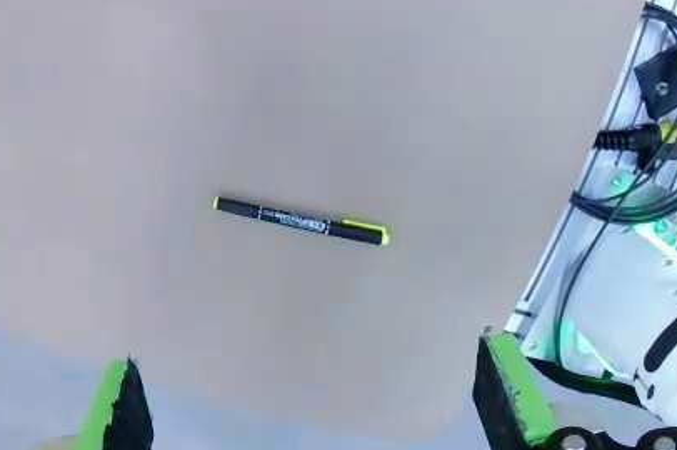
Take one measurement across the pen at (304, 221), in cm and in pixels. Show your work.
Real size ≈ 13.5 cm
Edge pixels: (212, 205), (389, 237)
Size in pixels = √((389 − 212)² + (237 − 205)²) = 180 px
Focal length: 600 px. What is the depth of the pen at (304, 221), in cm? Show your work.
Depth = focal length × real size / size in pixels = 600 × 13.5 / 180 = 45.0 cm
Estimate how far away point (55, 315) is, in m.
0.489
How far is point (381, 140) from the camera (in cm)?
43.2
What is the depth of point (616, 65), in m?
0.407
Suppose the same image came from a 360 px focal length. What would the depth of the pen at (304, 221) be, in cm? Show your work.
Depth = focal length × real size / size in pixels = 360 × 13.5 / 180 = 27.0 cm
